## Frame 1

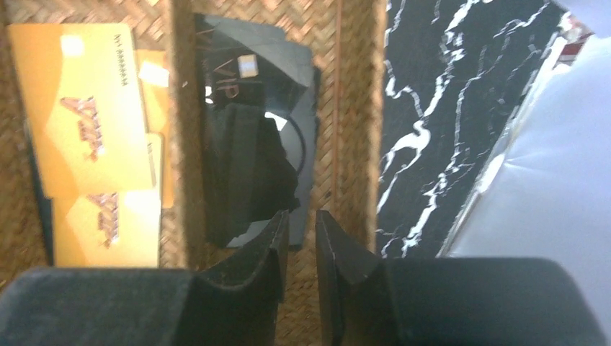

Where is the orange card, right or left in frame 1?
left

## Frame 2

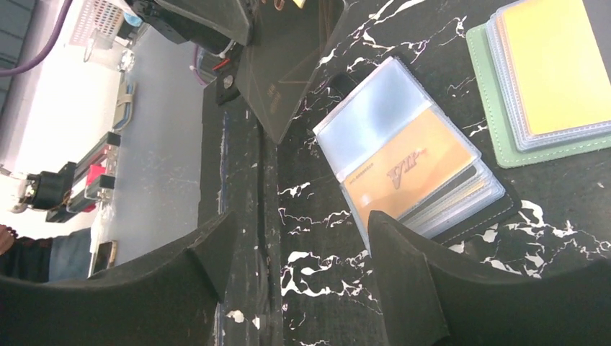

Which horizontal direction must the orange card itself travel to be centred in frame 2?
left

